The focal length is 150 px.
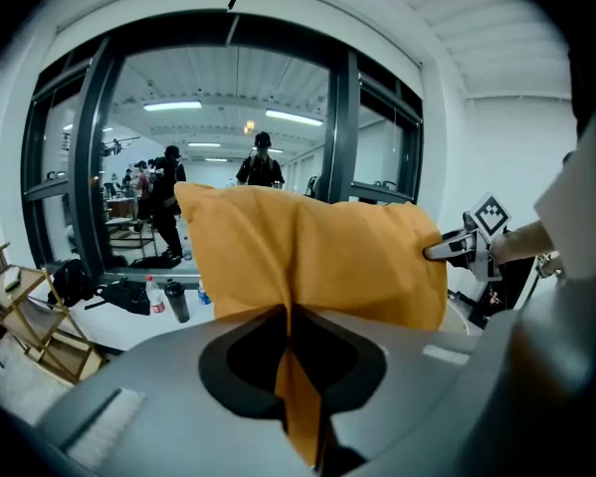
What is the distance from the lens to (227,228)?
3.80 inches

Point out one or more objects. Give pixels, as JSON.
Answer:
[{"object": "glass wall", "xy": [224, 131]}]

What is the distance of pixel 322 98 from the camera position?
2280 millimetres

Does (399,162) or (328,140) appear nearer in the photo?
(328,140)

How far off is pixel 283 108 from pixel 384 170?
272.1 cm

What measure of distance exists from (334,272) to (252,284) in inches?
2.28

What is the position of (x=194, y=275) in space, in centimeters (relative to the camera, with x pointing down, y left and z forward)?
(24.3, 66.9, 84.3)

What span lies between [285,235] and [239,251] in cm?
3.3

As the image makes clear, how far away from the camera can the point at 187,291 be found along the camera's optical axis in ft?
2.471

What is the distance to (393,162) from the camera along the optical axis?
136.8 cm

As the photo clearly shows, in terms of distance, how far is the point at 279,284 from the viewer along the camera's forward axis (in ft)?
0.314

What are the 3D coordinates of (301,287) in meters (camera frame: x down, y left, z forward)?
(0.034, -0.003, 0.101)

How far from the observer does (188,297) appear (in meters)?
0.711

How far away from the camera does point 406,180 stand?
1264 millimetres

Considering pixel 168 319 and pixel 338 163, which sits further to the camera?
pixel 338 163

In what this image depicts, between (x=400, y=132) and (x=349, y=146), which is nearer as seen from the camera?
(x=349, y=146)

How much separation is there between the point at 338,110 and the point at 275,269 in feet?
3.851

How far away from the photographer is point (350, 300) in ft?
0.338
